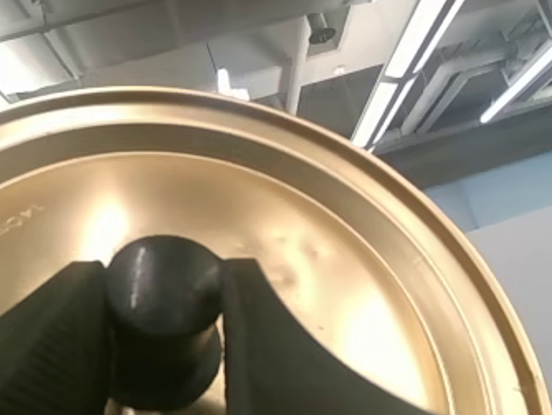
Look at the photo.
how much behind point (531, 232) is point (433, 136)
A) 2.14 m
B) 1.08 m
C) 8.40 m
D) 4.24 m
D
Can you tell how far point (210, 45) is from the camera?
A) 0.55 m
B) 1.61 m
C) 0.94 m
D) 2.73 m
D
I'd like to know the distance between point (433, 136) and point (531, 232).
A) 4.38 m
B) 2.58 m
A
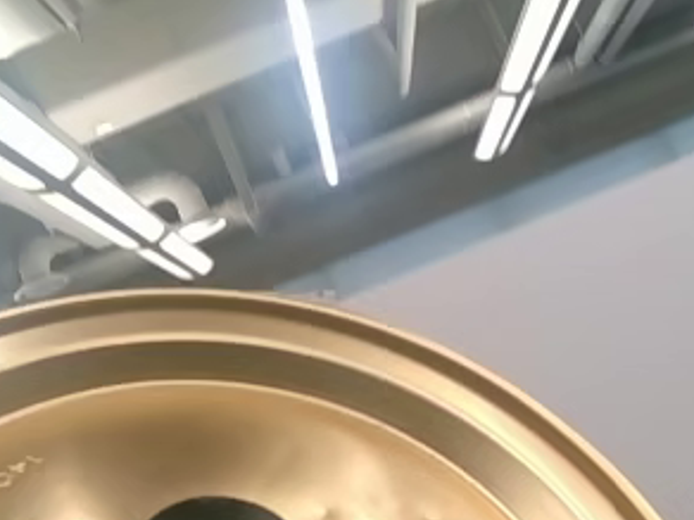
how much behind point (60, 122) is point (29, 267)
A) 0.58 m
B) 0.40 m
A
Can you tell how far point (650, 184) is from the camera?
A) 0.75 m
B) 1.16 m
C) 0.49 m
D) 1.78 m
C
I'd like to know the distance between point (450, 262) and point (357, 210).
A) 0.85 m
B) 3.71 m
C) 7.76 m
D) 1.77 m
B
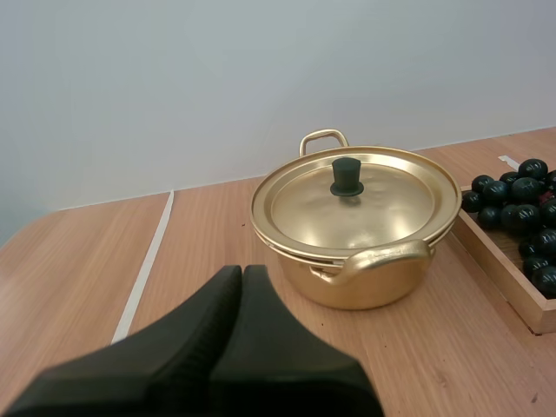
Can you tell how far the gold pot @ (356, 228) is from the camera?
A) 0.49 m
B) 0.12 m
C) 0.06 m
D) 0.24 m
D
I'd like to know the distance between the black knob @ (347, 175) and the gold pot @ (356, 228).
A) 0.05 m
B) 0.07 m
A
